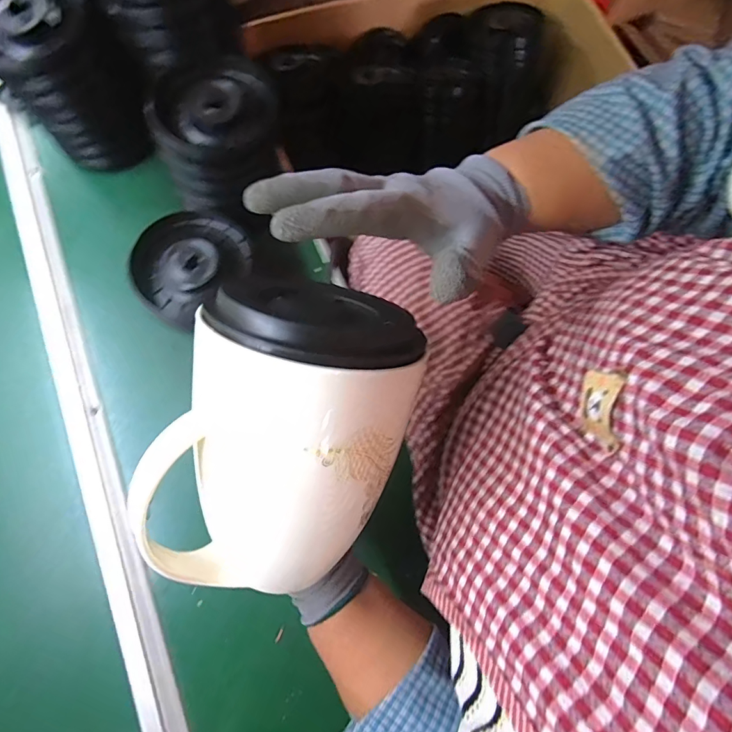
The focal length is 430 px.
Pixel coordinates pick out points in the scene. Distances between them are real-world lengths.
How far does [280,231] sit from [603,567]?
217 millimetres

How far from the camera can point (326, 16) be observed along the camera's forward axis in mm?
803

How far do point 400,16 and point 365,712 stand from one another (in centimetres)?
110.6

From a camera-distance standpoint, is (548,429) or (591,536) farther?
(548,429)

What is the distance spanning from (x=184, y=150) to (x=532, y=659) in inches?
20.24

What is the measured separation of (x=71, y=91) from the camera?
0.468 m

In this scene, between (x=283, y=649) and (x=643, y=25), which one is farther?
(x=643, y=25)

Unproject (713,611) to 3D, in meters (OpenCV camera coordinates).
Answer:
(0.131, 0.093, 0.185)

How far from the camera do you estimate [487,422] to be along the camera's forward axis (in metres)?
0.335

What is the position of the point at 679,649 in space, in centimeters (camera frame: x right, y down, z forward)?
(11.3, 10.3, 17.6)

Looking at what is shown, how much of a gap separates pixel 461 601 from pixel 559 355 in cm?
17.1

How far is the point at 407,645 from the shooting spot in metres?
0.347

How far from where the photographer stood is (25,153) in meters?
0.547

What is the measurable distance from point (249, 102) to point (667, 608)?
1.805 ft

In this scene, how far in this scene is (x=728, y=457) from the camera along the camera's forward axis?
180 millimetres

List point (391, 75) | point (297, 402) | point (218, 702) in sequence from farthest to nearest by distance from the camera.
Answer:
point (391, 75)
point (218, 702)
point (297, 402)

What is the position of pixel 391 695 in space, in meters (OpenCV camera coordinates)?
(0.016, 0.239, 0.328)

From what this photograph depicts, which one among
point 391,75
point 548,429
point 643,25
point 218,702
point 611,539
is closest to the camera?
point 611,539

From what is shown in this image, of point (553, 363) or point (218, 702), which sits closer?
point (553, 363)

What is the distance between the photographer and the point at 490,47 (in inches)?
33.23

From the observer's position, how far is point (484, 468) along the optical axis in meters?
0.308

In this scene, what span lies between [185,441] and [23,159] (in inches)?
22.41

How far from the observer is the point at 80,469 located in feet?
1.504
